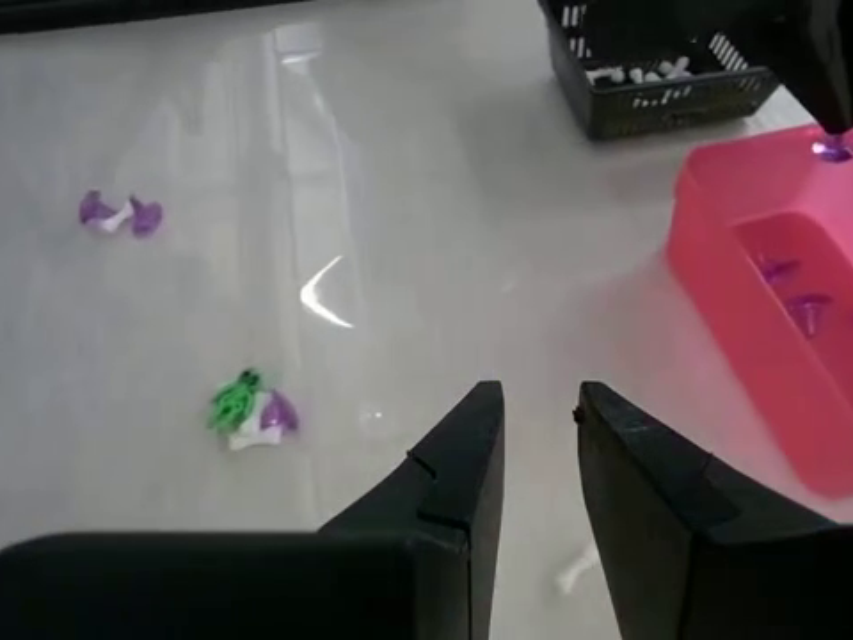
Before grasping the black slotted bin at (626, 109), should you move the gripper right? yes
gripper pushed 240 mm where it points... still short of the black slotted bin at (626, 109)? yes
For the gripper to line up with the black slotted bin at (626, 109), what vertical move in the gripper's own frame is needed, in mm? No need to be exact. up by 50 mm
